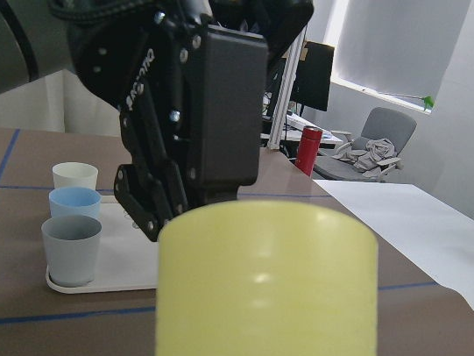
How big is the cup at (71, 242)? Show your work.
Real size: about 10.1 cm
Edges: (71, 215), (71, 286)
Apparent size = 286 - 215 = 71 px
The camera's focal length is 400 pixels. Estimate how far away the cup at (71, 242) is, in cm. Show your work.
Depth = focal length * real size / apparent size = 400 * 10.1 / 71 = 56.9 cm
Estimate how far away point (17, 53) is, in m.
0.265
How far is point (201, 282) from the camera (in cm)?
13.1
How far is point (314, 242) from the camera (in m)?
0.131
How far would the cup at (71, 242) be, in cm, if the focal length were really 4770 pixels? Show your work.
Depth = focal length * real size / apparent size = 4770 * 10.1 / 71 = 678.5 cm
